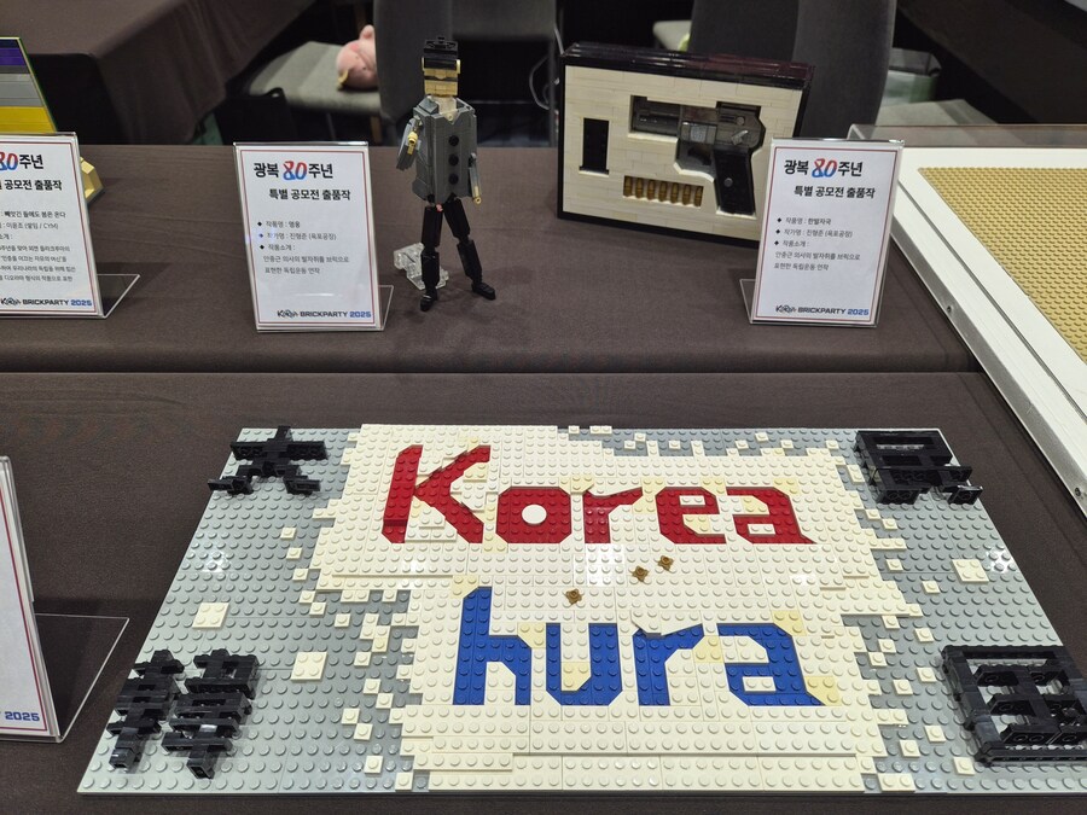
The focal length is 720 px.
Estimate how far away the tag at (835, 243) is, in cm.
62.4
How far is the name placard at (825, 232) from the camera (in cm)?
62.4
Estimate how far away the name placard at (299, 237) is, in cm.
62.1
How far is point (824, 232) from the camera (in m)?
0.588
